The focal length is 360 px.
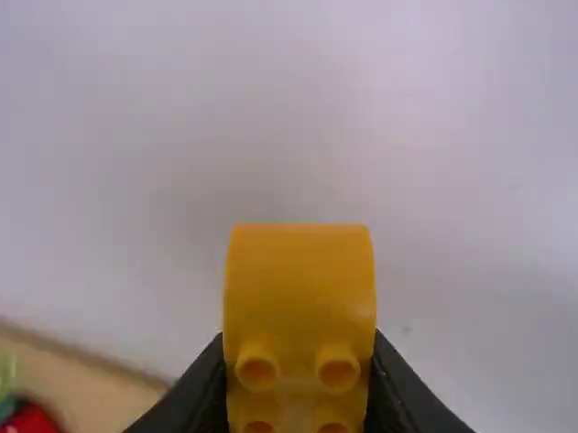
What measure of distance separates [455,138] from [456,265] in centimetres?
6.9

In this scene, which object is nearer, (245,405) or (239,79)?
(245,405)

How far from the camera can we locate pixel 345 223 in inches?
7.39

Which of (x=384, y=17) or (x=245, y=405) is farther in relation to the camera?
(x=384, y=17)

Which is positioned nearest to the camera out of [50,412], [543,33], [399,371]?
[399,371]

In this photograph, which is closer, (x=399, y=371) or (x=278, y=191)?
(x=399, y=371)

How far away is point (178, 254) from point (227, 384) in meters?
0.14

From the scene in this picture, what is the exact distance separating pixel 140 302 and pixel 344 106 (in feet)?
0.55

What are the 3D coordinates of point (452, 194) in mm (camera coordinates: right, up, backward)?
(81, 11, -176)

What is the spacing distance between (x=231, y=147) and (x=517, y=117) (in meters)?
0.14

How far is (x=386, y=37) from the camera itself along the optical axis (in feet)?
0.51

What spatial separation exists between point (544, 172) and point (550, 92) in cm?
3.7

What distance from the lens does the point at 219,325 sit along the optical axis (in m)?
0.22

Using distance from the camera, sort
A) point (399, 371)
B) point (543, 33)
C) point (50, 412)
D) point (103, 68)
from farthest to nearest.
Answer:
1. point (50, 412)
2. point (103, 68)
3. point (543, 33)
4. point (399, 371)

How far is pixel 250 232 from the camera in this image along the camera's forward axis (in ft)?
0.29

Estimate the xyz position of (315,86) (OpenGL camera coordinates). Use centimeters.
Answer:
(1.2, 6.0, -16.5)

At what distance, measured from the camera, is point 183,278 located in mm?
211

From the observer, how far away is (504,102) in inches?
6.23

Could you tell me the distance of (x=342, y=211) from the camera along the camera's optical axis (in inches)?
7.31

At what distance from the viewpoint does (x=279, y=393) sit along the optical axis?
0.08m

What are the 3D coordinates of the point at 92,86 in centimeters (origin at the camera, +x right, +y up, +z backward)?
(-9.6, 6.4, -17.5)

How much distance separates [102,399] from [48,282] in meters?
0.09

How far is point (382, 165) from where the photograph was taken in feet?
0.57
